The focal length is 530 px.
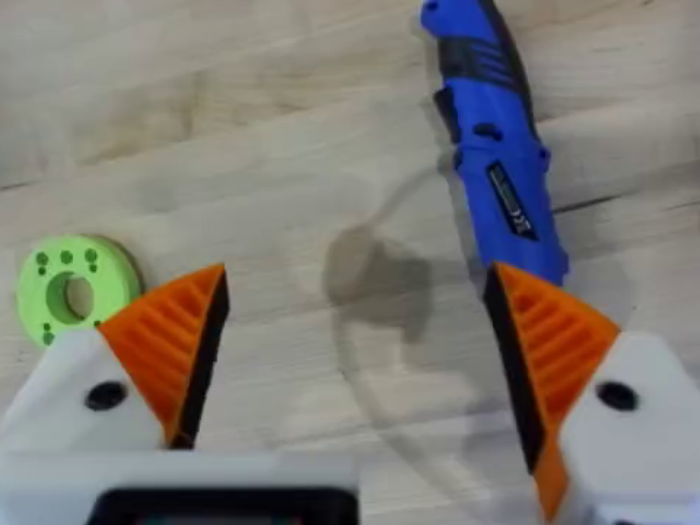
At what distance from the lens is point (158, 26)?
38.1cm

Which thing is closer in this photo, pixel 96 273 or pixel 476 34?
pixel 476 34

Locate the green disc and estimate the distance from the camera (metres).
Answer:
(76, 285), 0.396 metres

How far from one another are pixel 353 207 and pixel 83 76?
225 mm

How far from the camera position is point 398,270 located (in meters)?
0.36

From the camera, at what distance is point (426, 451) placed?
1.193 feet

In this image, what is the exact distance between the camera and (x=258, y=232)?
37.5 cm

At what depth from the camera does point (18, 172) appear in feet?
1.32

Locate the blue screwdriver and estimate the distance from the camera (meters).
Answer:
(496, 131), 0.310 meters

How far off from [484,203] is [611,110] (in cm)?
10.9

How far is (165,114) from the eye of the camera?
0.38 m

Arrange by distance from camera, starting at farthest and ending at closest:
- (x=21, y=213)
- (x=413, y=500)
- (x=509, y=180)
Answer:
1. (x=21, y=213)
2. (x=413, y=500)
3. (x=509, y=180)

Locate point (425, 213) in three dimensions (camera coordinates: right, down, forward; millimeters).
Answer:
(50, -33, 356)

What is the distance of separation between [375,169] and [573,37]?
150 mm

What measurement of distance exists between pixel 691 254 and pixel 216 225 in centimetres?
31.1

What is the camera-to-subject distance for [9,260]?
0.41m

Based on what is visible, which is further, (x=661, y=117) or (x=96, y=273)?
(x=96, y=273)

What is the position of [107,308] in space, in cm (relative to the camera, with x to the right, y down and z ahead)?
(-17.0, 3.2, 37.3)

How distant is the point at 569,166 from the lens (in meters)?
0.34
